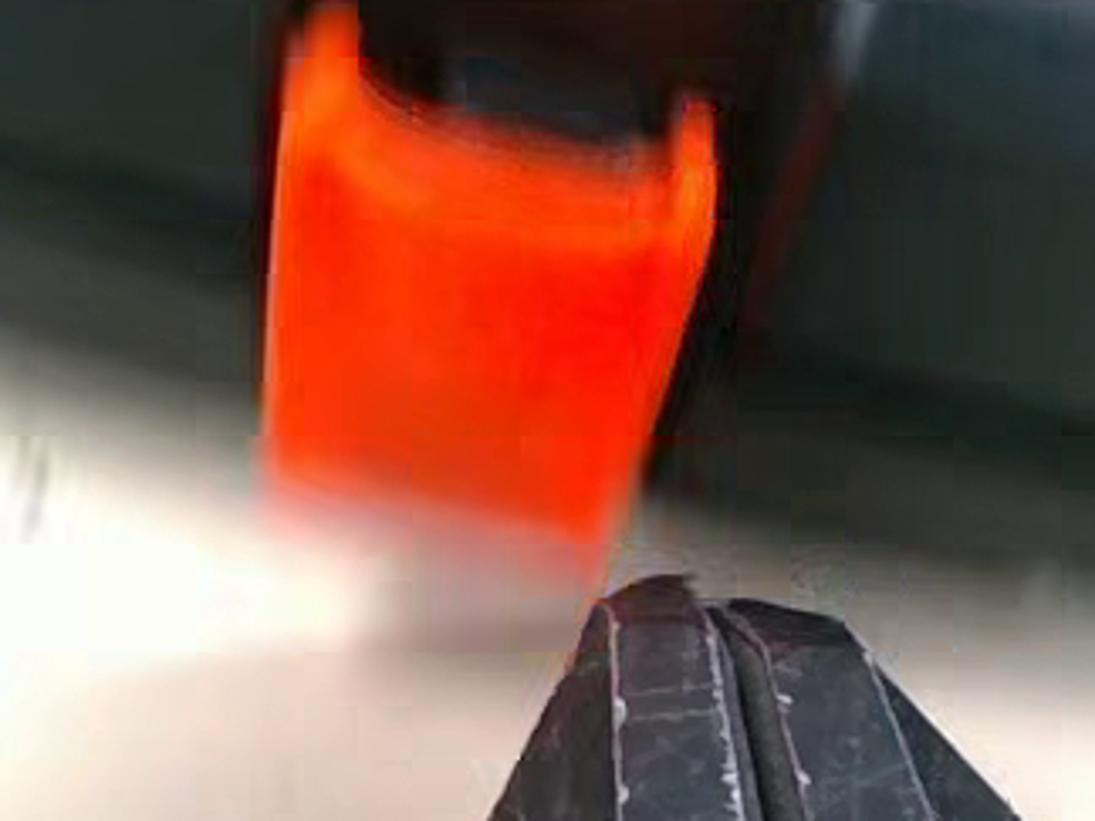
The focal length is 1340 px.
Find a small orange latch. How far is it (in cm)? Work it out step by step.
Location: (481, 285)
Opposite edges: (274, 231), (680, 333)
Size in pixels = sqrt((680 - 274)**2 + (333 - 231)**2) = 419 px
Physical size ~ 2.7 cm
Distance = focal length * physical size / size in pixels = 1340 * 2.7 / 419 = 8.6 cm
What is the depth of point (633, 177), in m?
0.088
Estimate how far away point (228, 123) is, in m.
0.093
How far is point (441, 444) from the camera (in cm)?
9.7
